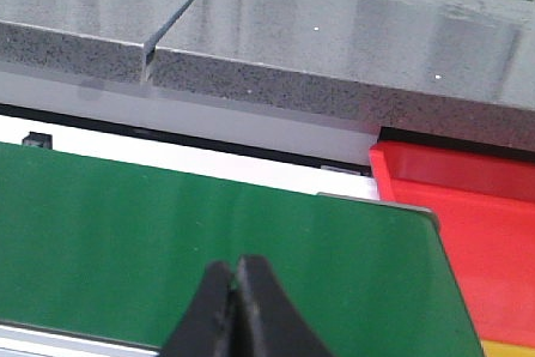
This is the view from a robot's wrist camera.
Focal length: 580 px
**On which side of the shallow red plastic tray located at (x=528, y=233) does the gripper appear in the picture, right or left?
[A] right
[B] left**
[B]

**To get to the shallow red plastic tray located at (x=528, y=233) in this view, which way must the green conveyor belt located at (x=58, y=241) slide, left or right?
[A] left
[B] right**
[B]

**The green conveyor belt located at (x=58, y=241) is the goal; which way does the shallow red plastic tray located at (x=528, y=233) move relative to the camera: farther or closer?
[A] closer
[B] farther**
[A]

